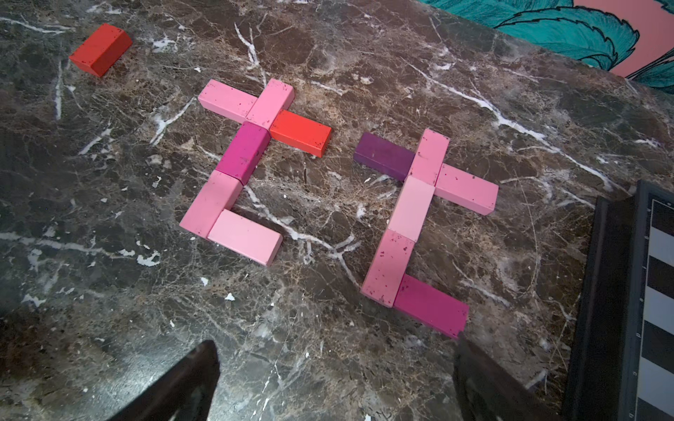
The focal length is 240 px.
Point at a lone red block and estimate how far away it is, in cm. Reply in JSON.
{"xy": [100, 49], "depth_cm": 27.3}
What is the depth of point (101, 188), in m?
0.238
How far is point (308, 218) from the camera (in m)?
0.238
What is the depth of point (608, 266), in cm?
22.0
